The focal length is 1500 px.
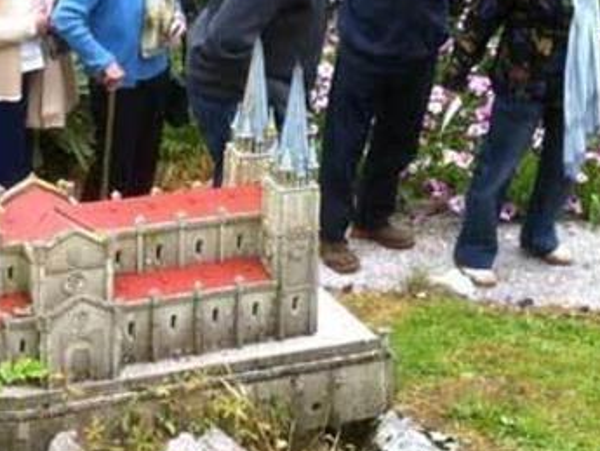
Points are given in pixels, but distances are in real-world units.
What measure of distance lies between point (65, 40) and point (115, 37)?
0.22 meters

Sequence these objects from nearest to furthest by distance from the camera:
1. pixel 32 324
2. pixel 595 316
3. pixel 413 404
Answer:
pixel 32 324 → pixel 413 404 → pixel 595 316

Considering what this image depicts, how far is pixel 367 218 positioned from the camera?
7354 millimetres

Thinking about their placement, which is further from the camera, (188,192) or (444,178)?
(444,178)

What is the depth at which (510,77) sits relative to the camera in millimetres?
6537

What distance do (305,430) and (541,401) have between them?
1129 mm

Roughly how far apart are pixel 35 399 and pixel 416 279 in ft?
9.30

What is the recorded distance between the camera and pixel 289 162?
4.62 m

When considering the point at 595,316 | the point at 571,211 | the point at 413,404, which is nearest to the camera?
the point at 413,404

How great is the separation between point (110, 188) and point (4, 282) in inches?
98.2

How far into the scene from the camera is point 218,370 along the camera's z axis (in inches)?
179

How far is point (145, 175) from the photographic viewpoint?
23.1 ft

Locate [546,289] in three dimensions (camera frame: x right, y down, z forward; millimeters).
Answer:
(1118, 291, 6908)

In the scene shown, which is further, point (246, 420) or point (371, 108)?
point (371, 108)

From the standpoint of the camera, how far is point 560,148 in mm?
6853

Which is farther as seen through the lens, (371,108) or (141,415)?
(371,108)

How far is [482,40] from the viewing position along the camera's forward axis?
21.8 ft

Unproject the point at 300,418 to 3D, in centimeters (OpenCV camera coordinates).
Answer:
(0, 60, 470)

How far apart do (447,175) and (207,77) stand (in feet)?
7.37

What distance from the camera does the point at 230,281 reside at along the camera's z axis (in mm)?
4670

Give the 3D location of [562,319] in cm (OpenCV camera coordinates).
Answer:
(111, 40, 647)

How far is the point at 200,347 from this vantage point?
4.62 metres

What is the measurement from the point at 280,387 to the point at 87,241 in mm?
806
